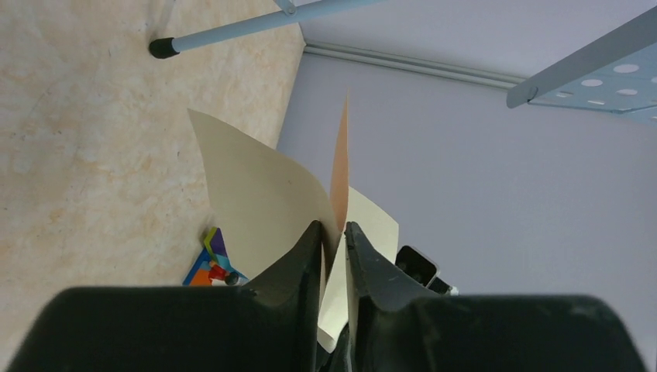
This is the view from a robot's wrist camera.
measured depth of the point at 402,119 = 86.9 centimeters
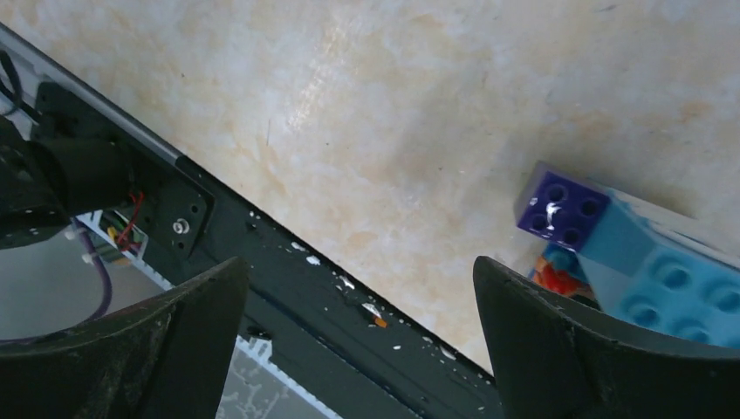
measured depth of the point at 408,65 = 24.1 centimeters
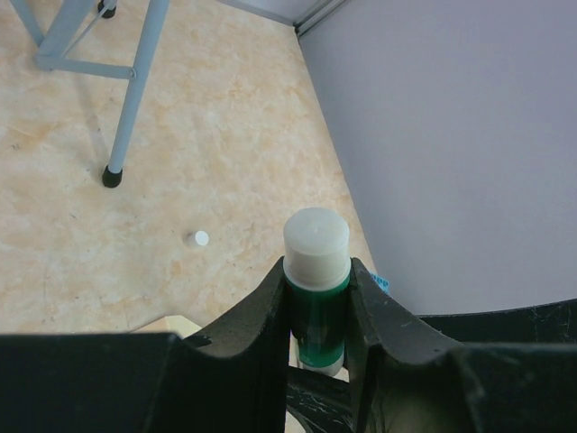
measured depth of the point at 4,262 = 37.5 centimeters
